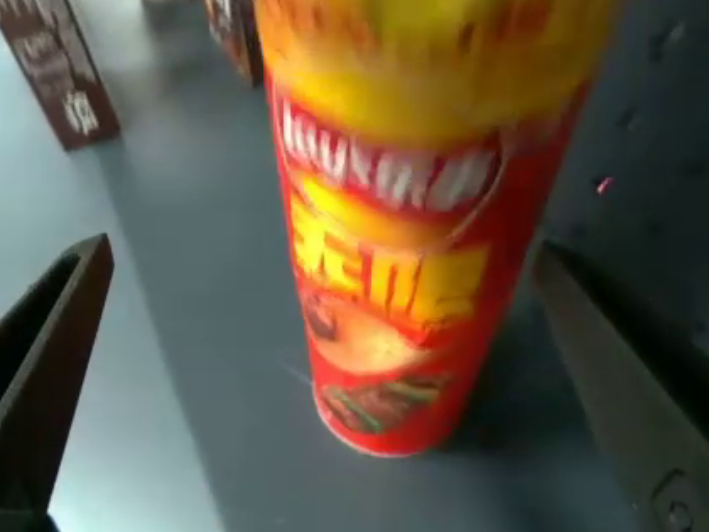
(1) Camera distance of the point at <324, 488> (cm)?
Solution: 22.6 cm.
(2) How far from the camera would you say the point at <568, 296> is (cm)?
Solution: 11.0 cm.
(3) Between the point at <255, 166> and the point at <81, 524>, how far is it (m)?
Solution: 0.212 m.
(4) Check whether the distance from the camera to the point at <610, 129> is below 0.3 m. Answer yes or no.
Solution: Yes.
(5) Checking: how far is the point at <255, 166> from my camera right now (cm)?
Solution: 33.2 cm.
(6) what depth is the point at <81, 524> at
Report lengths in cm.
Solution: 21.6 cm.
